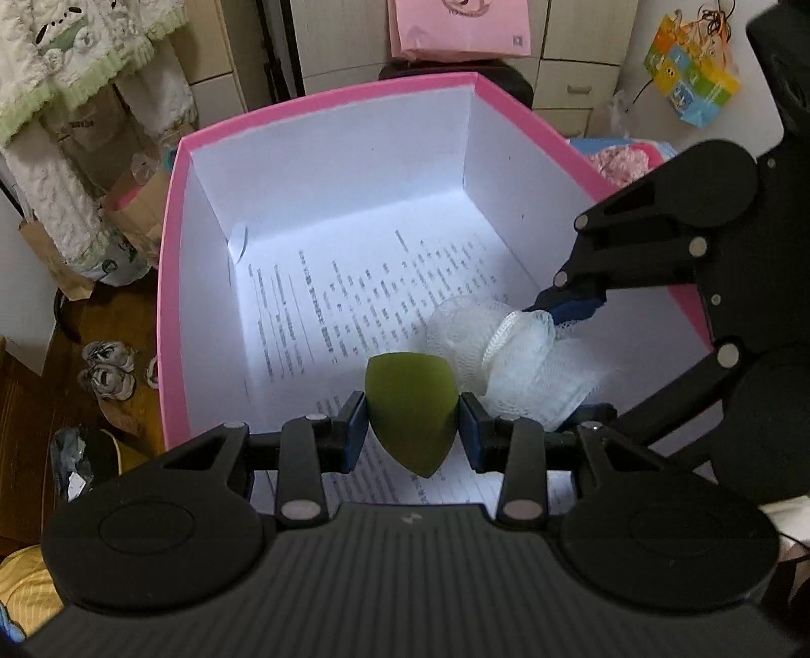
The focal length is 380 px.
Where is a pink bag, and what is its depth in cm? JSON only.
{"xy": [437, 30], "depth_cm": 64.1}
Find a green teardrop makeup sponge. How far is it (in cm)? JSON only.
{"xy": [411, 396], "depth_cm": 13.9}
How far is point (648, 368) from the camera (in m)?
0.159
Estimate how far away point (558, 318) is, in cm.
14.6
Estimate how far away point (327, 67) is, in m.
0.771
